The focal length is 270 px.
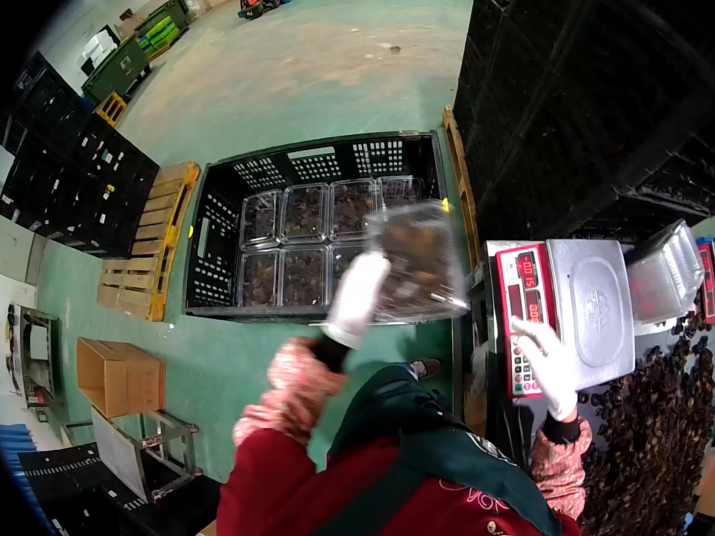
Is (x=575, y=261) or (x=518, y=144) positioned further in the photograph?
(x=518, y=144)

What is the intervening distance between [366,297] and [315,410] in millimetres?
177

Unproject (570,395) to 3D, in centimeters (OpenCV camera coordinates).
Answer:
(27.8, 16.8, 24.9)

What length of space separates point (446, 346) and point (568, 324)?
35.13 inches

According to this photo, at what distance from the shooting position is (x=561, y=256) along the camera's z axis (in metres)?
0.401

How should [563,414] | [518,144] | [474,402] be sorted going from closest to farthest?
[563,414] < [518,144] < [474,402]

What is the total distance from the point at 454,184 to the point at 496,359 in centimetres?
118.1

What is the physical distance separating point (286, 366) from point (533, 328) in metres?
0.342

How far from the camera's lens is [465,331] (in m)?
1.049

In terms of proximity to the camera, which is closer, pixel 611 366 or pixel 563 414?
pixel 563 414

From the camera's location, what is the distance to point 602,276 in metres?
0.378

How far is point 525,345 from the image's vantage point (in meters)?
0.297

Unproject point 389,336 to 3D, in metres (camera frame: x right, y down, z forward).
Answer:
(0.150, 0.327, 1.273)

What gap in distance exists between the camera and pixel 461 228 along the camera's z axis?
1.332 m

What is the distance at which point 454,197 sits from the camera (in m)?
1.406

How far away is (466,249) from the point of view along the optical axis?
51.32 inches

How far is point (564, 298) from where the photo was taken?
0.381m

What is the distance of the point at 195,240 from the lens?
57.3cm

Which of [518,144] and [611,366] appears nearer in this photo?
[611,366]

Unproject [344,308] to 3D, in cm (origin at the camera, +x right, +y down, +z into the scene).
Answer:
(-1.8, 5.4, 36.4)

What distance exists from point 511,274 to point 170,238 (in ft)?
6.424

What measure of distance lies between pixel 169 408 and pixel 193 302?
1521mm

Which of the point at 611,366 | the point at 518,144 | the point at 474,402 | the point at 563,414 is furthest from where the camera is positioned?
the point at 474,402
